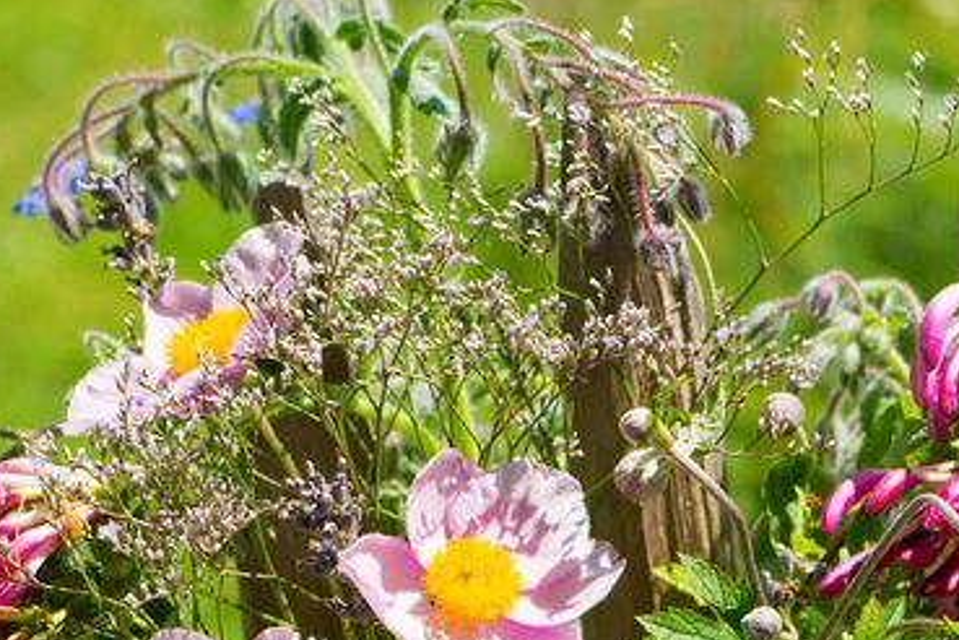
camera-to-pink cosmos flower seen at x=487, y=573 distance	645 millimetres.
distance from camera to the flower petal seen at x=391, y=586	644 millimetres.
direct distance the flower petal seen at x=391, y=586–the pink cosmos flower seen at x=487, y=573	22 millimetres.
